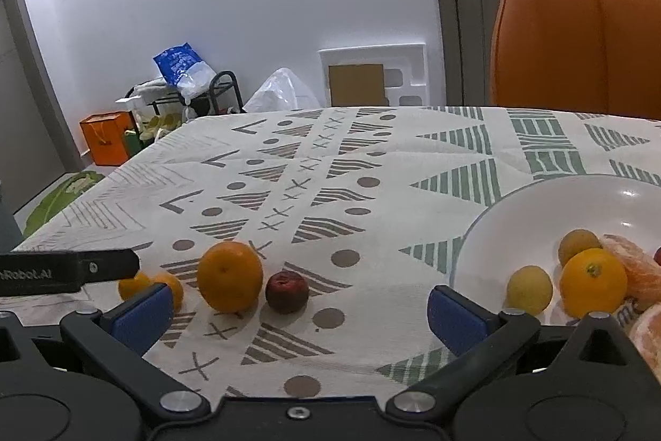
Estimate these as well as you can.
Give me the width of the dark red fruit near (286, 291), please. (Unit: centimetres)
2.6cm
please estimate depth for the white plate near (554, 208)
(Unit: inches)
8.3in
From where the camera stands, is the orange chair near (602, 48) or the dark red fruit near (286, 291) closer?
the dark red fruit
